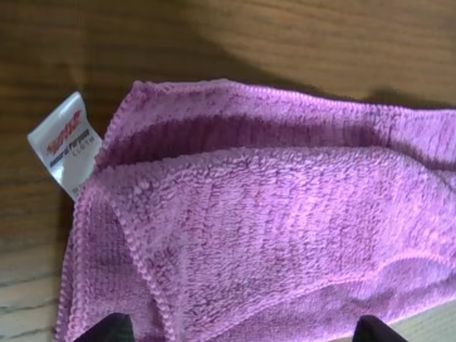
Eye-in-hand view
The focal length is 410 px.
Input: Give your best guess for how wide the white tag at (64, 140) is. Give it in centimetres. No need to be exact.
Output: 2 centimetres
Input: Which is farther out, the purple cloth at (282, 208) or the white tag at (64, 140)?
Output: the purple cloth
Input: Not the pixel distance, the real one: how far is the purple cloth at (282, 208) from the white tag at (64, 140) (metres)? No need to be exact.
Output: 0.09 metres
